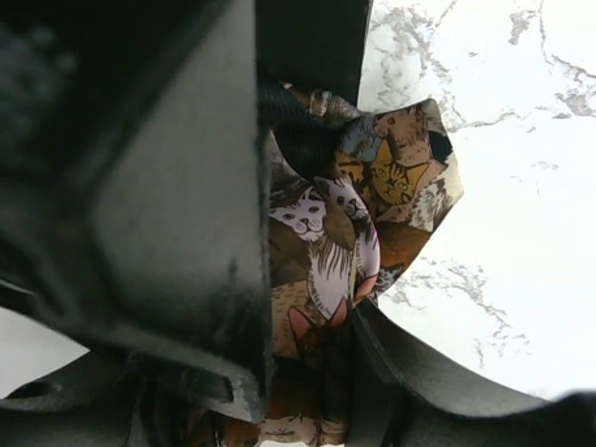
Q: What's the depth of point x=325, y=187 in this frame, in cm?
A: approx. 12.3 cm
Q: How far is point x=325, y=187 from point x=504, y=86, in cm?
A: approx. 6.3 cm
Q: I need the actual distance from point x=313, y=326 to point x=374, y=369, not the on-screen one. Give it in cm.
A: approx. 2.8 cm
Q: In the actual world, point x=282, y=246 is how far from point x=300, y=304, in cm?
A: approx. 1.2 cm
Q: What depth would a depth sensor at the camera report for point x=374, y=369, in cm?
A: approx. 8.5 cm
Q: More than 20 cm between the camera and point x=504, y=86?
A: no
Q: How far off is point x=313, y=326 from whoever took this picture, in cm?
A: approx. 11.2 cm
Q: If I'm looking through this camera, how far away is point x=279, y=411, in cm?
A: approx. 11.3 cm
